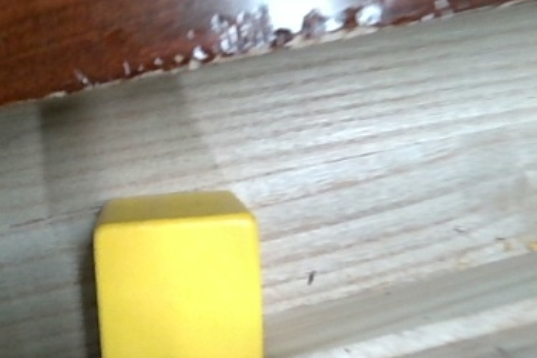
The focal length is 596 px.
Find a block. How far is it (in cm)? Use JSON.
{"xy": [178, 285], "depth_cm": 18.1}
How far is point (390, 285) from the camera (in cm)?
24.1
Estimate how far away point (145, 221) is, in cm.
18.0
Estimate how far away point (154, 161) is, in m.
0.23
